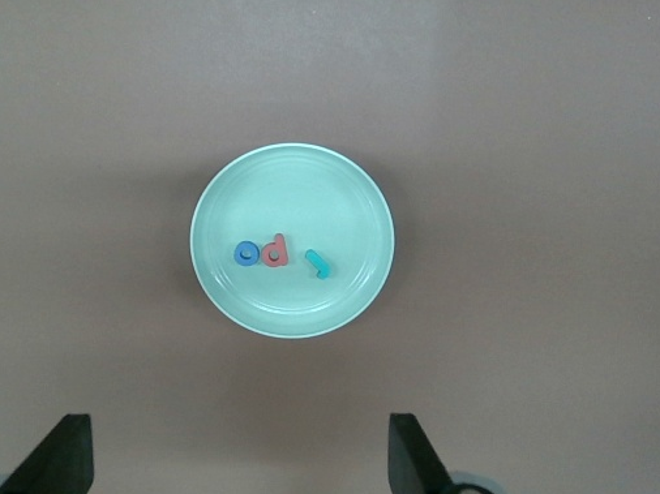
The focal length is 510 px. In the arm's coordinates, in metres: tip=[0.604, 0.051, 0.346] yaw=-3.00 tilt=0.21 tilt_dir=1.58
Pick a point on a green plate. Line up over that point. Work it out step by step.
Green plate: pixel (300, 192)
Going straight down, the gripper lands at: (273, 191)
Gap right in the picture ≈ 0.027 m
Gap up in the picture ≈ -0.001 m
Picture right, in the arm's axes = (cos(yaw), sin(yaw)) = (cos(-3.00), sin(-3.00)) = (-0.990, -0.141)
Picture up, in the arm's axes = (-sin(yaw), cos(yaw)) = (0.141, -0.990)
Move = gap right × picture right + gap up × picture up = 0.027 × (-0.990, -0.141) + (-0.001) × (0.141, -0.990) = (-0.027, -0.003) m
Target = tip + move = (0.604, 0.051) + (-0.027, -0.003) = (0.577, 0.048) m
Distance to move = √((-0.027)² + (-0.003)²) = 0.027 m
Lined up already (within 0.02 m)? 0.027 ≥ 0.02, so no
